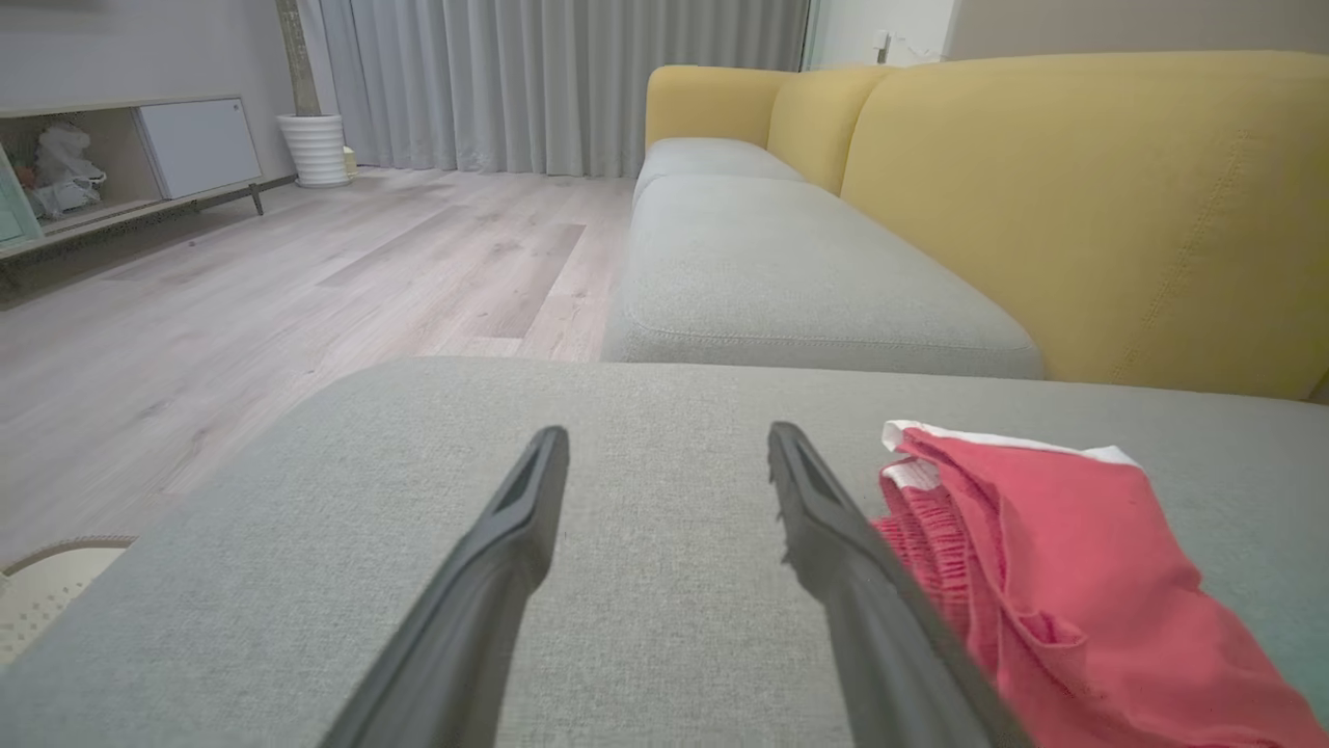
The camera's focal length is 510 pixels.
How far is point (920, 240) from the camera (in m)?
1.020
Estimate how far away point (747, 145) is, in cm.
231.2
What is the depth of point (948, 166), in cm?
94.4
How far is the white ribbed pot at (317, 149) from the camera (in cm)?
268.5
